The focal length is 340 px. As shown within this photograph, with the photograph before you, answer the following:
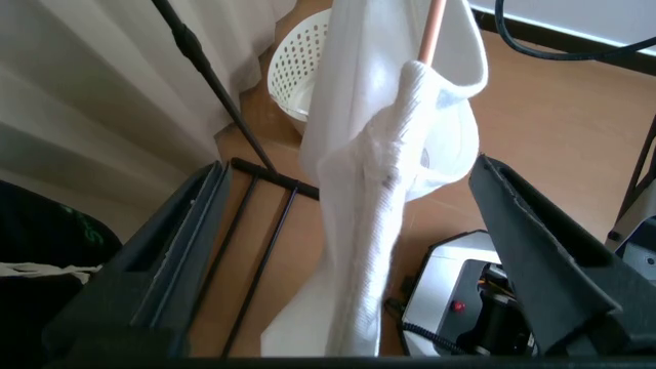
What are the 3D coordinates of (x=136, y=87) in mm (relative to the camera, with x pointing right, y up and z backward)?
(-435, 224, -769)

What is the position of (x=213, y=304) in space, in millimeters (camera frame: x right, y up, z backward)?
(-395, -434, -1183)

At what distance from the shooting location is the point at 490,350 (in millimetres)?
901

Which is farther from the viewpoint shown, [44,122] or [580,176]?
[580,176]

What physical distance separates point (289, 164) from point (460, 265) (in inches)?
28.27

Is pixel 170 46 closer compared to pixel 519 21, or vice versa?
pixel 170 46

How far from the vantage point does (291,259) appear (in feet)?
3.97

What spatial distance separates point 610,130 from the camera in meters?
1.25

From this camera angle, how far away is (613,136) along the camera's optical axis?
48.72 inches

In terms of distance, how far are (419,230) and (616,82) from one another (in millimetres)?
981

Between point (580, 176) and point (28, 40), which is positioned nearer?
point (28, 40)

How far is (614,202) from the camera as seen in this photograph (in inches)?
45.90

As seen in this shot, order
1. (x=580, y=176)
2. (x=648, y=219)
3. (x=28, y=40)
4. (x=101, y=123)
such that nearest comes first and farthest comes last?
(x=648, y=219)
(x=28, y=40)
(x=101, y=123)
(x=580, y=176)

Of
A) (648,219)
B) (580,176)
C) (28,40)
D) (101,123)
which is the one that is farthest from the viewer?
(580,176)

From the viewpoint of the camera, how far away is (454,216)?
1234 millimetres

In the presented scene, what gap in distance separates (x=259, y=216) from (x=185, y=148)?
369 millimetres

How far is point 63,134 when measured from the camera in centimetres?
63.5

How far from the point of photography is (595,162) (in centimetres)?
121.8

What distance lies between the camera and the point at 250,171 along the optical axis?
1.30 m

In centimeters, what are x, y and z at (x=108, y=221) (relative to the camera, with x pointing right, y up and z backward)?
(-56.6, -10.0, -86.5)

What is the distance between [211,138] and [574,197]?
4.420 ft

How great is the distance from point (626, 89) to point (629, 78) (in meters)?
0.05

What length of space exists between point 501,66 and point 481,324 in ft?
3.40
